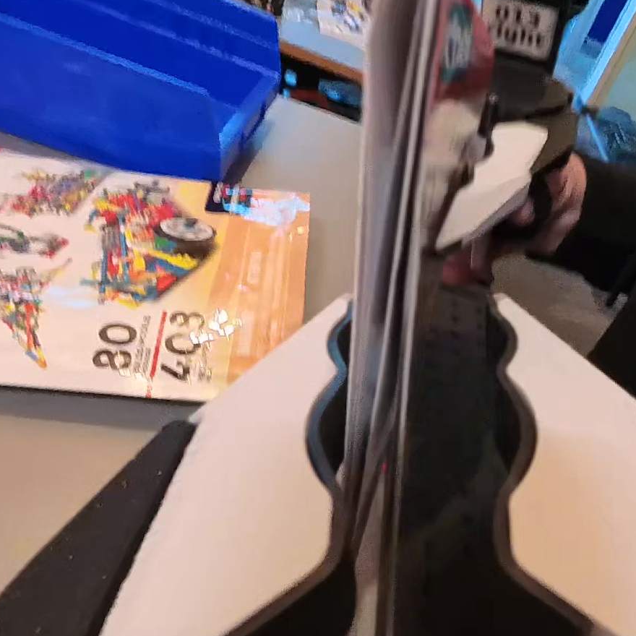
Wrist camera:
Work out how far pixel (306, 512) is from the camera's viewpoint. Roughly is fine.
About 0.08 m from the camera.
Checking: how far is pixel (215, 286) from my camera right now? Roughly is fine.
That's 0.41 m.
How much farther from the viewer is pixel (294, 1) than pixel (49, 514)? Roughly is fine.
I'd say 1.59 m.
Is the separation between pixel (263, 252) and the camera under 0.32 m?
no
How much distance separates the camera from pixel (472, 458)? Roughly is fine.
That's 0.38 m.
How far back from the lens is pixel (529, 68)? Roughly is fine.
0.32 m.
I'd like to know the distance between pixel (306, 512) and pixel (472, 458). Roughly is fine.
Roughly 0.33 m.
